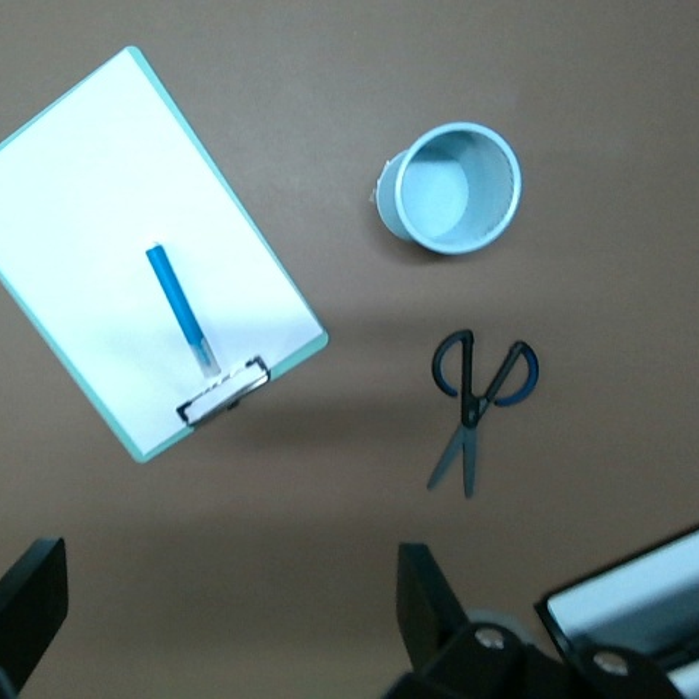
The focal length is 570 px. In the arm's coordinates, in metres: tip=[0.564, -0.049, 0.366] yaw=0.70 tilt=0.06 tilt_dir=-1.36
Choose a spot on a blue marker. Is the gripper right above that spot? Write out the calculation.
Blue marker: at (159, 261)
Going straight down, the gripper lands at: (270, 349)
Gap right in the picture ~ -0.095 m
Gap up in the picture ~ 0.083 m
Picture right, in the arm's axes = (cos(yaw), sin(yaw)) = (cos(0.70), sin(0.70)) = (0.765, 0.644)
Picture up, in the arm's axes = (-sin(yaw), cos(yaw)) = (-0.644, 0.765)
Move = gap right * picture right + gap up * picture up = -0.095 * (0.765, 0.644) + 0.083 * (-0.644, 0.765) = (-0.126, 0.002) m
New position = tip + move = (0.564, -0.049) + (-0.126, 0.002) = (0.438, -0.047) m
Length of the move = sqrt((-0.126)**2 + 0.002**2) = 0.126 m
Lined up (within 0.02 m)? 0.126 >= 0.02, so no
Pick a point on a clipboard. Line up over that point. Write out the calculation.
Clipboard: at (107, 175)
Going straight down, the gripper lands at: (270, 349)
Gap right in the picture ~ -0.141 m
Gap up in the picture ~ 0.158 m
Picture right, in the arm's axes = (cos(yaw), sin(yaw)) = (cos(0.70), sin(0.70)) = (0.765, 0.644)
Picture up, in the arm's axes = (-sin(yaw), cos(yaw)) = (-0.644, 0.765)
Move = gap right * picture right + gap up * picture up = -0.141 * (0.765, 0.644) + 0.158 * (-0.644, 0.765) = (-0.210, 0.030) m
New position = tip + move = (0.564, -0.049) + (-0.210, 0.030) = (0.354, -0.019) m
Length of the move = sqrt((-0.210)**2 + 0.030**2) = 0.212 m
Lined up before moving (within 0.02 m)? 0.212 >= 0.02, so no
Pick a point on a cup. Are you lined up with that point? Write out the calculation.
Cup: at (447, 195)
Going straight down, the gripper lands at: (270, 349)
Gap right in the picture ~ 0.157 m
Gap up in the picture ~ 0.136 m
Picture right, in the arm's axes = (cos(yaw), sin(yaw)) = (cos(0.70), sin(0.70)) = (0.765, 0.644)
Picture up, in the arm's axes = (-sin(yaw), cos(yaw)) = (-0.644, 0.765)
Move = gap right * picture right + gap up * picture up = 0.157 * (0.765, 0.644) + 0.136 * (-0.644, 0.765) = (0.033, 0.205) m
New position = tip + move = (0.564, -0.049) + (0.033, 0.205) = (0.597, 0.156) m
Length of the move = sqrt(0.033**2 + 0.205**2) = 0.208 m
Lined up (within 0.02 m)? 0.208 >= 0.02, so no
